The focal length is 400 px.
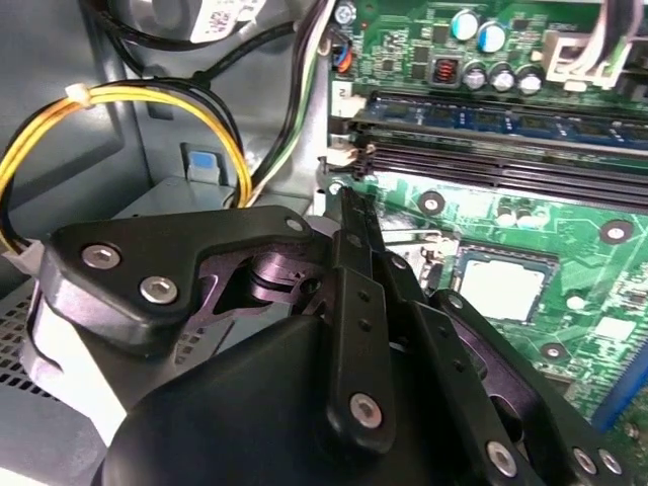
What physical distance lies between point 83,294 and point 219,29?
63mm

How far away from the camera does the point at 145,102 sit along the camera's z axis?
0.204 m

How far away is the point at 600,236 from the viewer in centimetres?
16.6

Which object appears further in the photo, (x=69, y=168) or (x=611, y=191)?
(x=69, y=168)

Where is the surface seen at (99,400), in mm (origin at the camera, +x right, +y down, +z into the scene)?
(-37, 26, 66)

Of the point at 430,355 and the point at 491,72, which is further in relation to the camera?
the point at 491,72

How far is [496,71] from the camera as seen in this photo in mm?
134

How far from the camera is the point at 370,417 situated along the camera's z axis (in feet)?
0.204

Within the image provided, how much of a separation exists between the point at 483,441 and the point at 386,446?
1.9cm

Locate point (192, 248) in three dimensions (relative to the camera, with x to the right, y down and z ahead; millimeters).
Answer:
(-28, 2, 85)

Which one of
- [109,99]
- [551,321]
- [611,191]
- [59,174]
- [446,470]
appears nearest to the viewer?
[446,470]

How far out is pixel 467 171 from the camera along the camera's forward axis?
0.162 m

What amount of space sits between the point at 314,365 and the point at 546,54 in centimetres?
12.1

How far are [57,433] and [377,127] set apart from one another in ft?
0.472

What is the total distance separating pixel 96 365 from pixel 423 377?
0.204ft

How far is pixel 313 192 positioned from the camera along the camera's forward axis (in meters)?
0.206

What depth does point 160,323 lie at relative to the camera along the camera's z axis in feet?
0.218

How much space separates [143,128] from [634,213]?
0.229m

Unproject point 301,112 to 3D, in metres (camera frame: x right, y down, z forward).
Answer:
(-0.009, -0.054, 0.169)

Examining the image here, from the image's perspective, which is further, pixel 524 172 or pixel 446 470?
pixel 524 172

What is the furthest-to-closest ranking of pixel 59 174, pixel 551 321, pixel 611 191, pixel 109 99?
pixel 551 321, pixel 59 174, pixel 611 191, pixel 109 99

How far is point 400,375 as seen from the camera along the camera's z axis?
0.087 meters

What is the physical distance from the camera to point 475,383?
82mm
